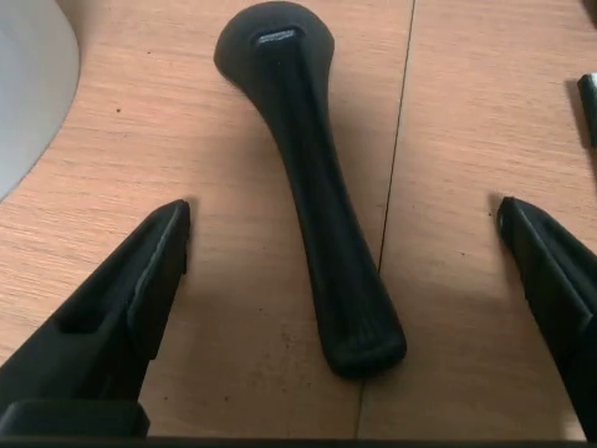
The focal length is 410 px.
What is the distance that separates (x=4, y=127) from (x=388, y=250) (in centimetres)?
14.2

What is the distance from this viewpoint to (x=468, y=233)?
140 mm

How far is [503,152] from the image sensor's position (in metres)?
0.150

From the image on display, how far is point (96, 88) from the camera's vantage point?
0.174m

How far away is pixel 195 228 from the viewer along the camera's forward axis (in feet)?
0.475

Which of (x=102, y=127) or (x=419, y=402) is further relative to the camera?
(x=102, y=127)

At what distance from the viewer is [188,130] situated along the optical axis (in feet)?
0.532

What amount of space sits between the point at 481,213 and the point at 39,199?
6.41 inches

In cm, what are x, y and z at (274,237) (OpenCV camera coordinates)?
(-0.8, 0.5, 14.4)

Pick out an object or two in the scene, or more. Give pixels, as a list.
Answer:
- black utensil (311, 187)

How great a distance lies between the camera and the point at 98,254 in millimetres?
145

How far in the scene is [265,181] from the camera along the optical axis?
152 millimetres

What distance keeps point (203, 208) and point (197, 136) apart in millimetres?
32

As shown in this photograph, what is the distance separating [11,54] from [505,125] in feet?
0.593

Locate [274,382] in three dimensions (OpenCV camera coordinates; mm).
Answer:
(-7, 49, 125)

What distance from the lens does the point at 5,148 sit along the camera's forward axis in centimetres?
14.9
